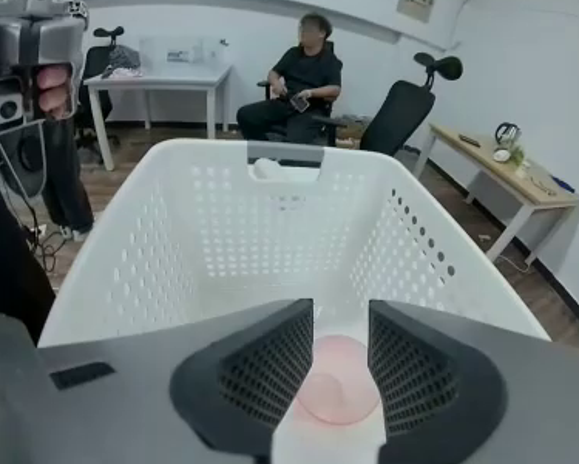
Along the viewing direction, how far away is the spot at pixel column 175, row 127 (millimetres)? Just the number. 2336
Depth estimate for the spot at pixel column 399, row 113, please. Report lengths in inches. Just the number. 42.3
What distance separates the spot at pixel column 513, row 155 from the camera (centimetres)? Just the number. 106.7
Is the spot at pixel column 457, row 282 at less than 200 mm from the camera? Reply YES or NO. YES.
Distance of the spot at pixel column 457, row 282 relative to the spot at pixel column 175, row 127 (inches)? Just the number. 111.7
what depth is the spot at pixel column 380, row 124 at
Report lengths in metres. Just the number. 1.227
